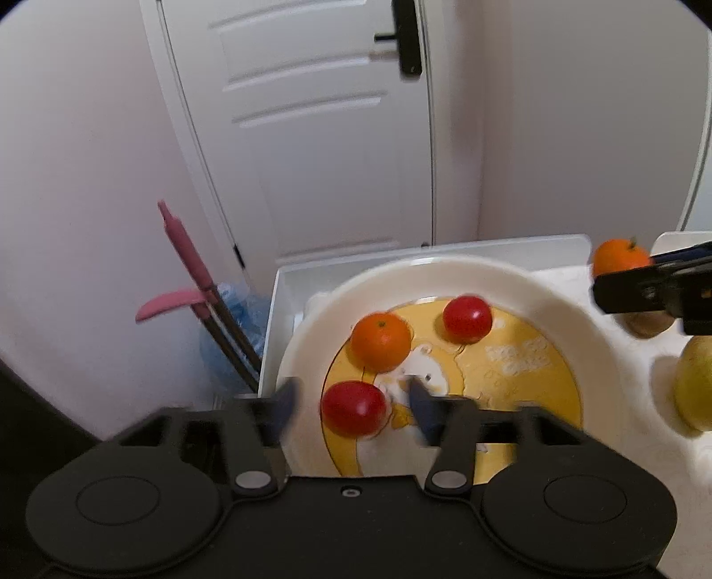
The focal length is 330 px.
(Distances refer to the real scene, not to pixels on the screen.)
**Question:** need distance pixel x=347, y=335 to pixel x=306, y=28
**Answer:** The distance is about 37.4 in.

**Question:** Please report the distance between the lens and the white plate near x=569, y=307.
**Answer:** I'd estimate 7.4 in.

**Question:** How far away from the viewer does pixel x=566, y=62 sit?
**Answer:** Depth: 16.8 in.

**Question:** What's the distance to pixel x=219, y=384 from the camera position?
**Answer:** I'd estimate 31.6 in.

**Question:** what is distance of pixel x=306, y=28 to the camera
**Answer:** About 27.0 in from the camera.

**Question:** I need the actual distance from the white plate near x=569, y=307 to pixel x=566, y=62, not the on-screen one.
**Answer:** Roughly 24.8 in.

**Question:** Tell me the distance from the camera to pixel x=179, y=89.
**Answer:** Around 29.6 in.

